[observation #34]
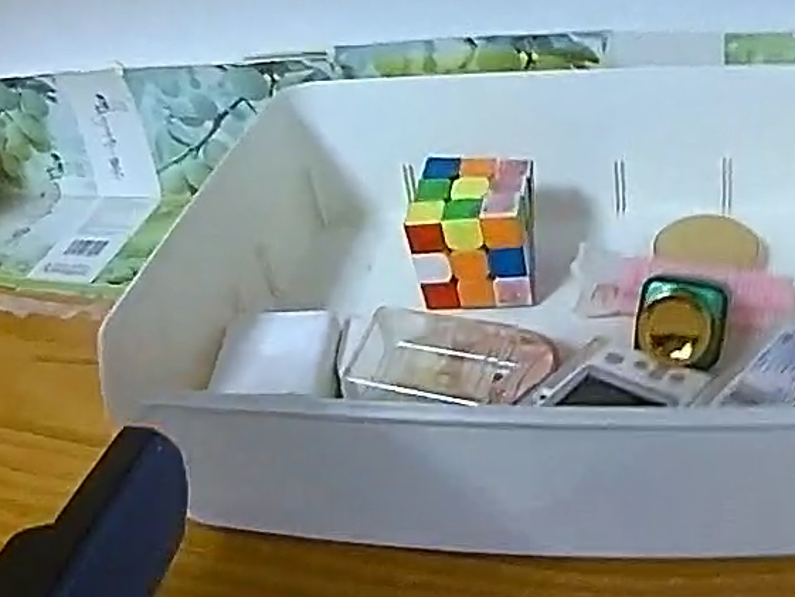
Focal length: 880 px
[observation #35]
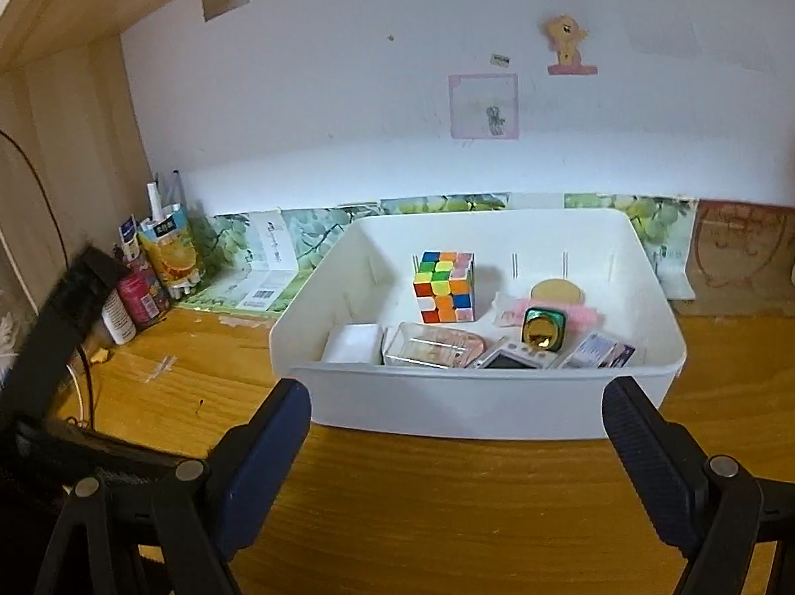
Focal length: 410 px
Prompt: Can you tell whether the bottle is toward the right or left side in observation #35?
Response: right

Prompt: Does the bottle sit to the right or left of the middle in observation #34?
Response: right

